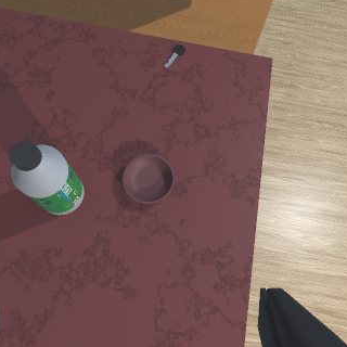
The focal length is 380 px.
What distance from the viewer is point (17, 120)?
1.983 ft

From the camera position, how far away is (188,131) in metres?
0.606

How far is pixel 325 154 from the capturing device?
1607 mm

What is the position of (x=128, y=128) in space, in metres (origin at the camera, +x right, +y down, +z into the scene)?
(-0.072, -0.073, 0.605)

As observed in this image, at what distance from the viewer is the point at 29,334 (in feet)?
1.688

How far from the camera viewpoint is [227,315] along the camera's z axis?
1.723 ft

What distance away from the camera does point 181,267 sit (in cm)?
54.3

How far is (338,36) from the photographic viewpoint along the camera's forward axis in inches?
71.03

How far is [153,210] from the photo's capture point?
1.856 feet

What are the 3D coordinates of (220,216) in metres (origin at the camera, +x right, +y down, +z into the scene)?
(0.071, 0.063, 0.565)

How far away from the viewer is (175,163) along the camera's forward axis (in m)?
0.589
